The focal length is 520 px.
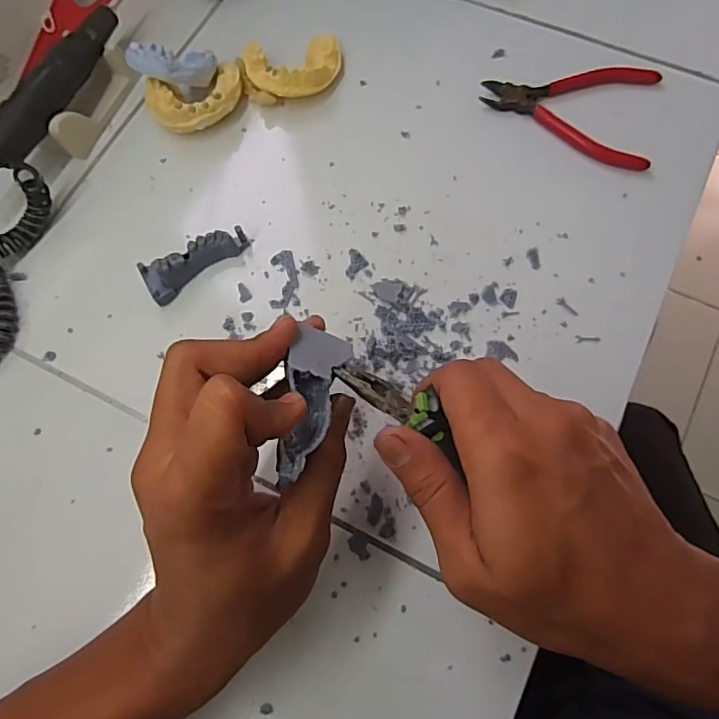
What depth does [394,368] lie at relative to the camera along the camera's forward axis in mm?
326

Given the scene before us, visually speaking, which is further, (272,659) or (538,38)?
(538,38)

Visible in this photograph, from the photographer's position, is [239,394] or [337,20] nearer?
[239,394]

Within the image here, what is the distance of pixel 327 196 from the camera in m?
0.368

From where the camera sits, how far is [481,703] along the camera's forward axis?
10.52 inches

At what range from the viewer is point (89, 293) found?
1.159ft

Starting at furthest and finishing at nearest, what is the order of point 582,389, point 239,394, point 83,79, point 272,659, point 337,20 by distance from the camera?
point 337,20 > point 83,79 > point 582,389 > point 272,659 > point 239,394

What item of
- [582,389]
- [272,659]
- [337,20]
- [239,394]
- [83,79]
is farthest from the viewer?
[337,20]

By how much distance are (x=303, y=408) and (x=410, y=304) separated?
0.139 metres

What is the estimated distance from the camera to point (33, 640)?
0.931 feet

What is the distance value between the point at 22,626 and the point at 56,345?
16.4 cm

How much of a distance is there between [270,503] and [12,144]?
30.0 centimetres

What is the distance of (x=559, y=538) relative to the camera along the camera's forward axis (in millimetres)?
194

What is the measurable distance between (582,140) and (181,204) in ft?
0.941

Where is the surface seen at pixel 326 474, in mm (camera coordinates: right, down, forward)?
(-15, 51, 232)

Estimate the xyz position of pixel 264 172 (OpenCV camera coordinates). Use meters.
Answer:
(-0.068, -0.134, 0.375)

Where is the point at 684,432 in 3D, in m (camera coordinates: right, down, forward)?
(0.653, 0.147, 1.051)

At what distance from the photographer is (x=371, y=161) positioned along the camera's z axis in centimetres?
37.4

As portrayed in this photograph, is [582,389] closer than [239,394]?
No

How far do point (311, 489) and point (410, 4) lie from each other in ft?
1.304

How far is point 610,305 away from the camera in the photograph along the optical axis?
12.97 inches

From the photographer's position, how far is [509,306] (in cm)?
33.5

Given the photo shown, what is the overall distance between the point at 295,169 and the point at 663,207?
0.253 m
